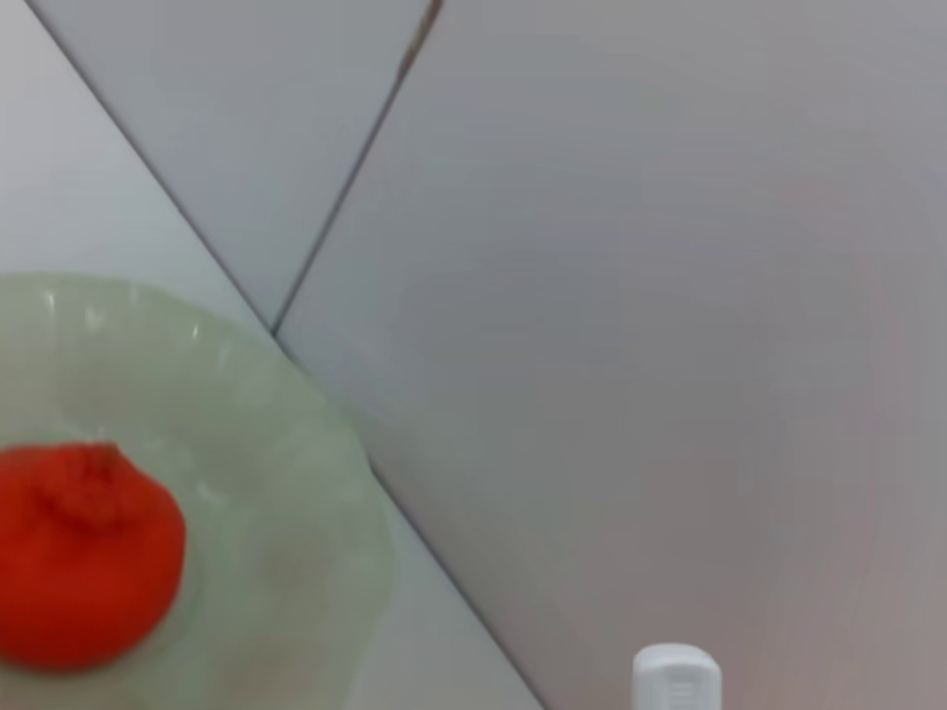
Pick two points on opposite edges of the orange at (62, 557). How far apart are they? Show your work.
Real size ≈ 7.9 cm
Edges: (62, 445), (62, 671)
Size in the image = 671 - 445 = 226 px
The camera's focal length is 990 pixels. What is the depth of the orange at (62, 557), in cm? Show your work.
Distance = focal length * real size / size in the image = 990 * 7.9 / 226 = 34.6 cm
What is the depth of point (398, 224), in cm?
45.3
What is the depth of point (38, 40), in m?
0.60
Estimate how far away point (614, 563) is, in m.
0.41
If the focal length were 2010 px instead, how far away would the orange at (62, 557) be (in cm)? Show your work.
Distance = focal length * real size / size in the image = 2010 * 7.9 / 226 = 70.3 cm
